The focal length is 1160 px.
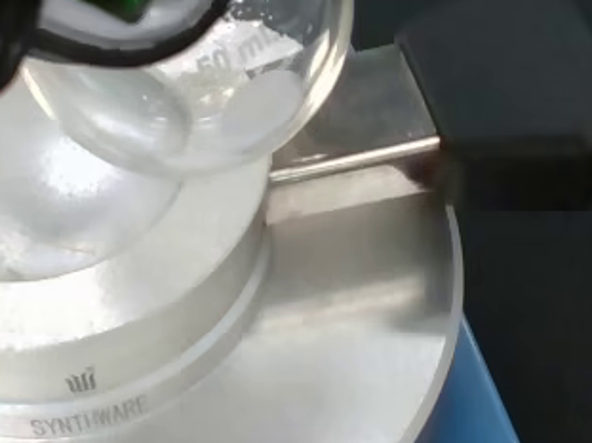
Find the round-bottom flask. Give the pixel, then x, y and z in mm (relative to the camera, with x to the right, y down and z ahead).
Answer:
(229, 82), at (-9, -19, 161)

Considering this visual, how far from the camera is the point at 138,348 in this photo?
0.18 metres

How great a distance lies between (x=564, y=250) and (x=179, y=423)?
16.8cm

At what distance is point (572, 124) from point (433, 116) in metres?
0.02

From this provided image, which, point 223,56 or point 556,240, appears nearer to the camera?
point 223,56

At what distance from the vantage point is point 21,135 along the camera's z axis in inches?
7.83

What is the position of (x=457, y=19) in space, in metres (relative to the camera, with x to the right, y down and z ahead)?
(0.028, -0.035, 0.209)

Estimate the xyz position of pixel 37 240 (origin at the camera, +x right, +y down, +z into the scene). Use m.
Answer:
(-0.043, 0.003, 0.190)

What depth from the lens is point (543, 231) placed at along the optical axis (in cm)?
33.0

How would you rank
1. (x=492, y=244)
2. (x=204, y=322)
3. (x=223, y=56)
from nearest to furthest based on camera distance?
1. (x=223, y=56)
2. (x=204, y=322)
3. (x=492, y=244)

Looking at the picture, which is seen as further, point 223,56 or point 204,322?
point 204,322

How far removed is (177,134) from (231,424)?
5.2 cm

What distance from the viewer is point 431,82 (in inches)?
7.91

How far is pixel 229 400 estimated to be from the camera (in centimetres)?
19.0

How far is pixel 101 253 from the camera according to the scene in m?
0.19

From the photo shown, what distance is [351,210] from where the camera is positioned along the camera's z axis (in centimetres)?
21.4

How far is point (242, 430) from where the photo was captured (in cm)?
18.7
